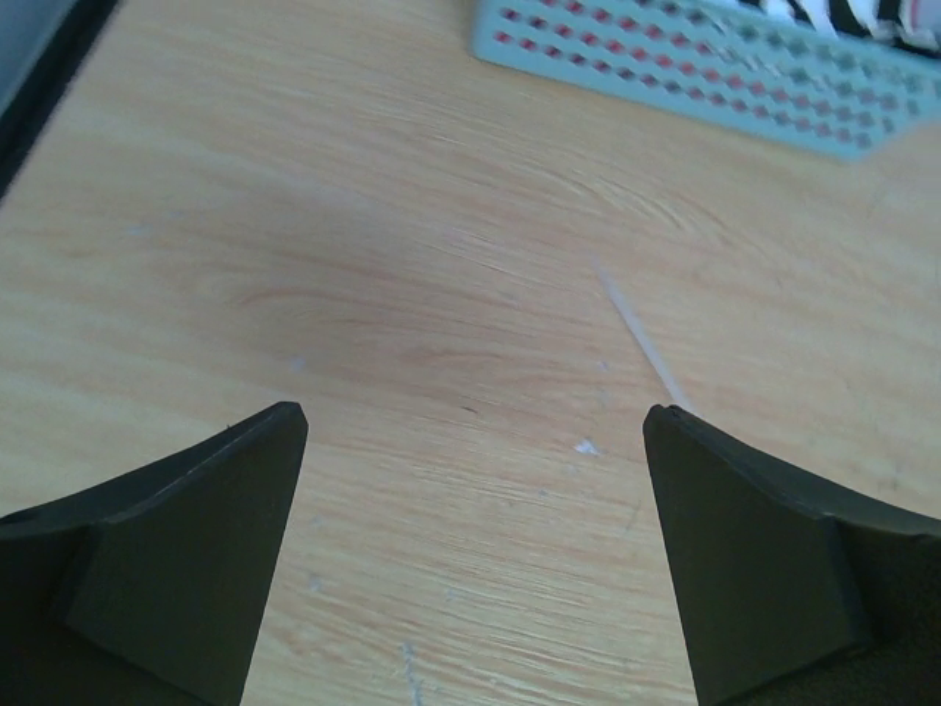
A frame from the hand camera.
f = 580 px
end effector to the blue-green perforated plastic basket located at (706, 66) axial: 24.2 cm
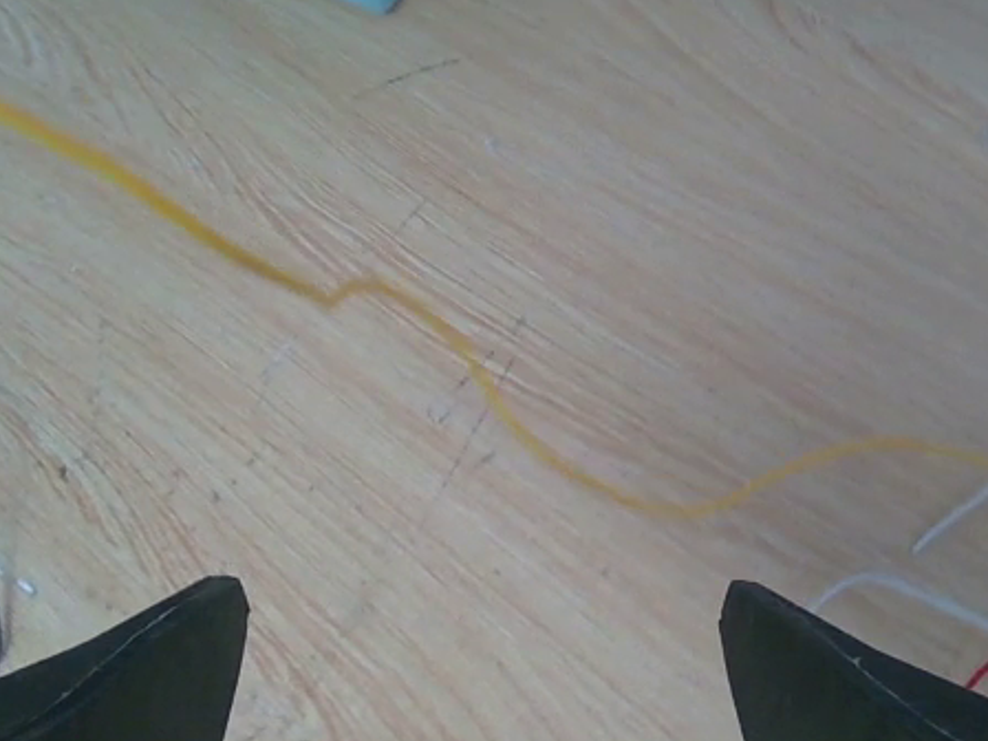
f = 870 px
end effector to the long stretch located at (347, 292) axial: 17.2 cm
